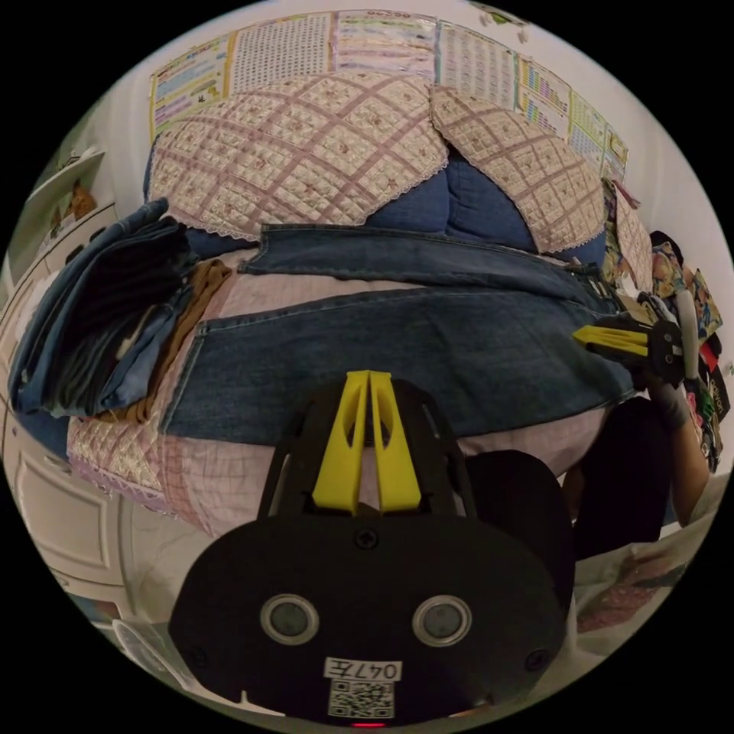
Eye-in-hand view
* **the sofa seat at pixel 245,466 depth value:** 30 cm
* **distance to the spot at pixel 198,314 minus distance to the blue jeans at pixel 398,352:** 8 cm
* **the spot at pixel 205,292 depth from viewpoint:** 58 cm
